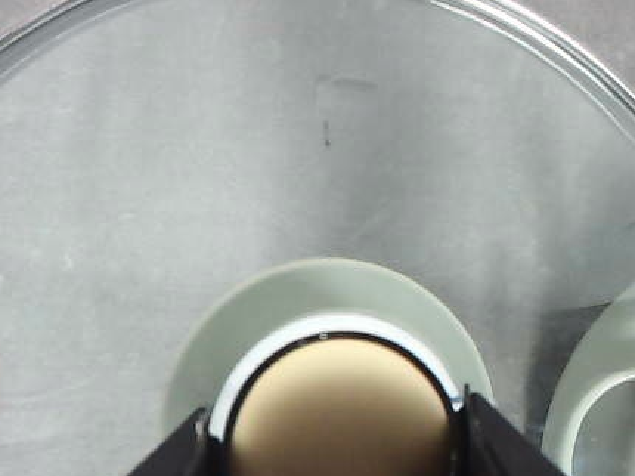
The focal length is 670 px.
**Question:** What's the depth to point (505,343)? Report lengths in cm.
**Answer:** about 37.2 centimetres

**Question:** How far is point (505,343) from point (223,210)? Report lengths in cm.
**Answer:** about 17.6 centimetres

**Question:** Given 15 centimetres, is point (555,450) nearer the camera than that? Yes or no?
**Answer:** no

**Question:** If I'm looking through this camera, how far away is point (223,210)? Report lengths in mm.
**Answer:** about 380 millimetres

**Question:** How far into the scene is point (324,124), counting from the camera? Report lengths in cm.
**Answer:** about 38.9 centimetres

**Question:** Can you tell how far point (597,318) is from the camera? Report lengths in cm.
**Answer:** about 37.4 centimetres

